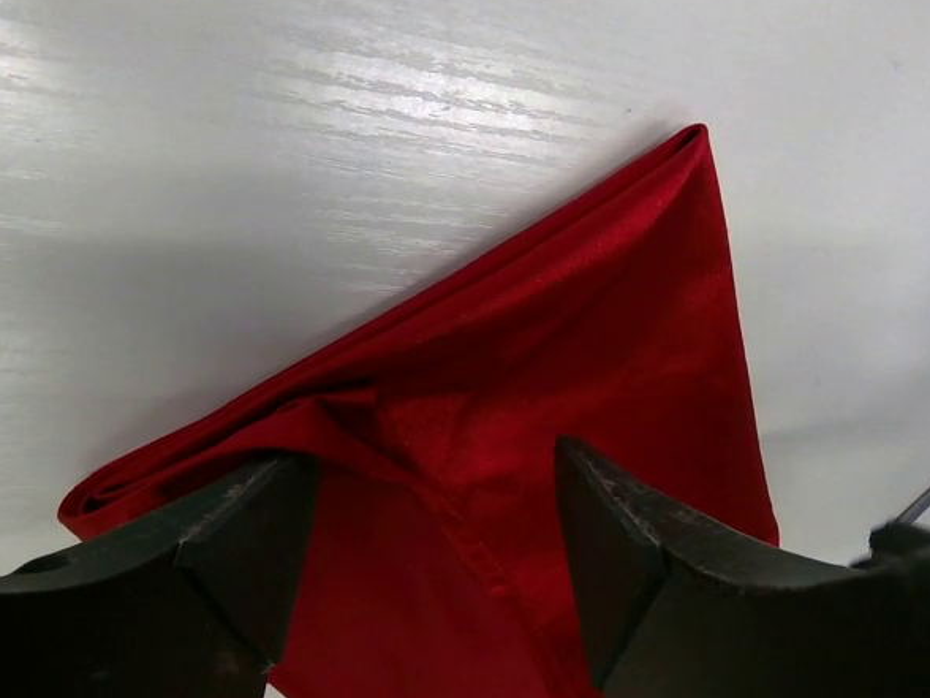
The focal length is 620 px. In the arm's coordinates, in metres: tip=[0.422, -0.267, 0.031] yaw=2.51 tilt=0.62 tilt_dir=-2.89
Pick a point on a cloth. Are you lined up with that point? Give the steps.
Cloth: at (592, 330)
Spot straight below the gripper: (414, 422)
Error right in the image ≈ 0.053 m
Error up in the image ≈ 0.018 m
Image right, in the arm's axes = (cos(yaw), sin(yaw)) = (cos(2.51), sin(2.51)) = (-0.807, 0.590)
Image up, in the arm's axes = (-sin(yaw), cos(yaw)) = (-0.590, -0.807)
Move = error right · image right + error up · image up = 0.053 · (-0.807, 0.590) + 0.018 · (-0.590, -0.807) = (-0.053, 0.017) m
Goal = tip + move = (0.422, -0.267) + (-0.053, 0.017) = (0.369, -0.250) m
Length of the move = √((-0.053)² + 0.017²) = 0.056 m
Lined up (within 0.02 m)? 0.056 ≥ 0.02, so no
